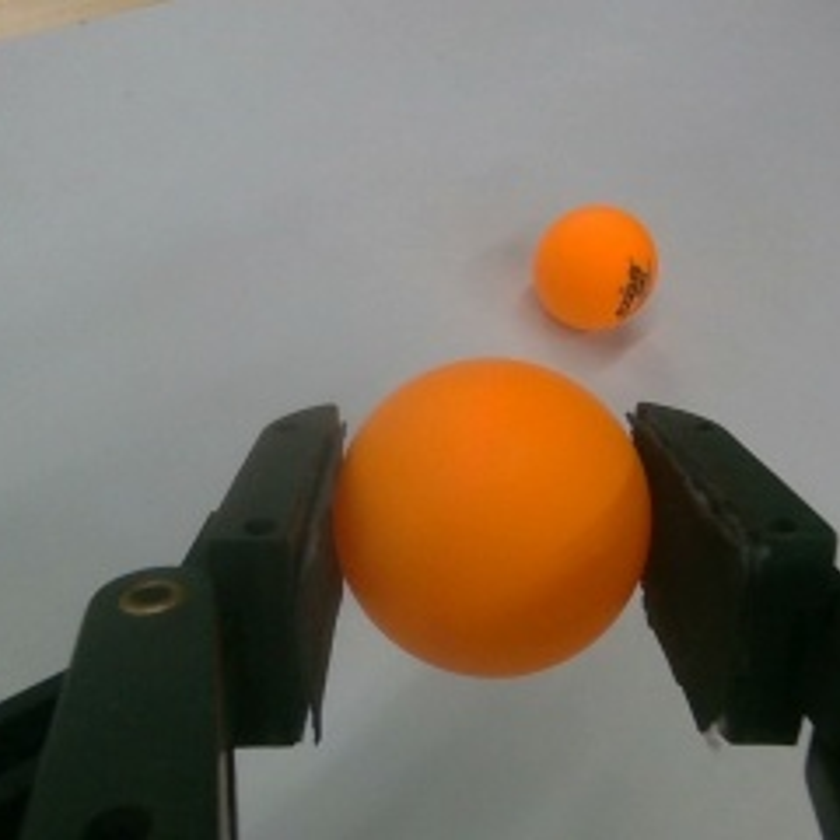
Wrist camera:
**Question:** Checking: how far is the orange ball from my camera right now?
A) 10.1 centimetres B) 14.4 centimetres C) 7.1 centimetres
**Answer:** C

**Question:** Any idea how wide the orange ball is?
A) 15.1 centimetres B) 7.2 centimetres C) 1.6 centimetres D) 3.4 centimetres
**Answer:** D

